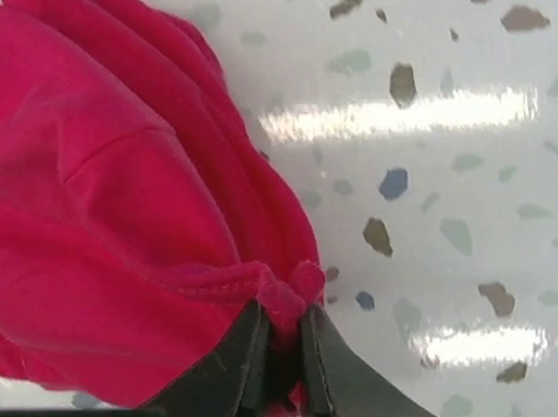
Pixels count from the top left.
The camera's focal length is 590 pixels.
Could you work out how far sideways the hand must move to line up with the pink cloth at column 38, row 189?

Left 0.091 m

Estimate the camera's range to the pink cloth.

About 0.212 m

